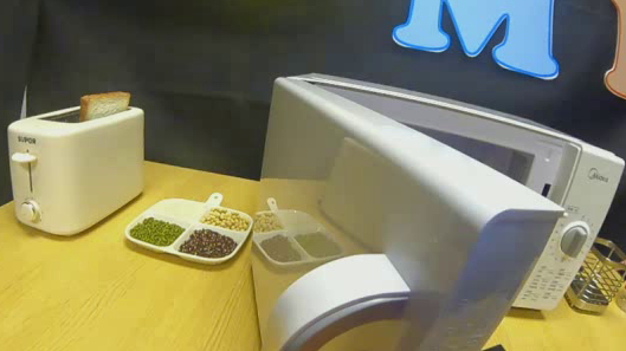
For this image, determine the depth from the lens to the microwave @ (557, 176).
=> approximately 0.378 meters
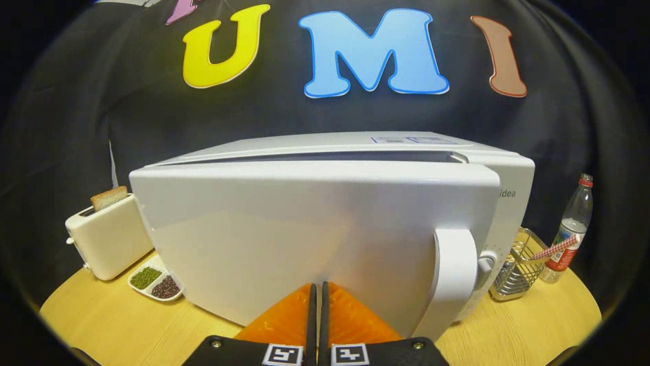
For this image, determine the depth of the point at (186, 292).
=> approximately 0.227 meters
